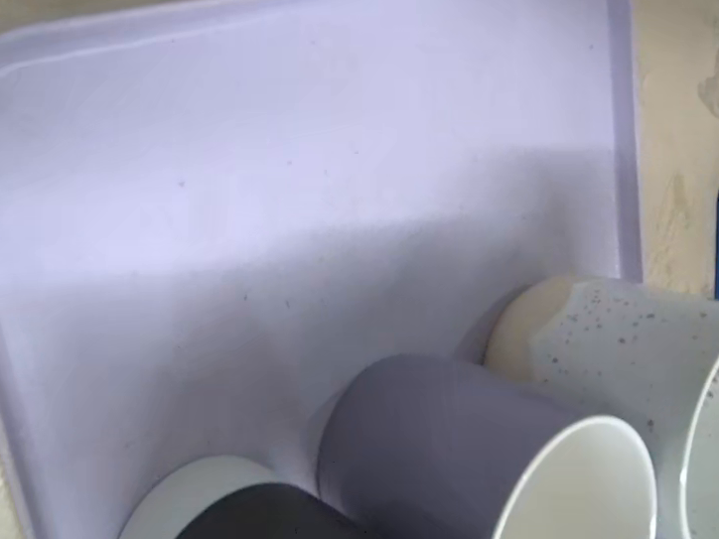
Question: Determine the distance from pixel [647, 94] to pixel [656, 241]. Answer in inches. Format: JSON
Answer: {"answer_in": 3}

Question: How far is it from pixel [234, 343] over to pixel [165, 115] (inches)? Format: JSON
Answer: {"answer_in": 3}

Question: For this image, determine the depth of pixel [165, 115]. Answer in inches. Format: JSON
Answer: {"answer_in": 8}

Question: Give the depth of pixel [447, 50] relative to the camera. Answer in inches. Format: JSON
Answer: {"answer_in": 10}

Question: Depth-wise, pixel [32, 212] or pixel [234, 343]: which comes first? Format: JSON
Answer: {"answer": "pixel [32, 212]"}

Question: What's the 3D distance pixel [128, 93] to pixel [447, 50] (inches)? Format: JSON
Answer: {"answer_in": 5}

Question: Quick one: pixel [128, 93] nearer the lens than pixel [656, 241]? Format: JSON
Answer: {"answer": true}

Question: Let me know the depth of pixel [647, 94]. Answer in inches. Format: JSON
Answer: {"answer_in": 14}

